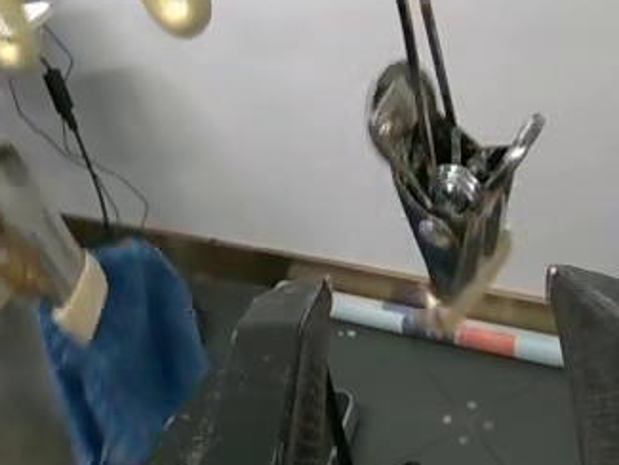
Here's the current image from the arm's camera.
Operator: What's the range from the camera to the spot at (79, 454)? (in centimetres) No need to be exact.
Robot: 20cm
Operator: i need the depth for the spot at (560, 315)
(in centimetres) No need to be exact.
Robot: 10cm
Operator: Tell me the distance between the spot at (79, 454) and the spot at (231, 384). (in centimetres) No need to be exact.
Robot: 14cm
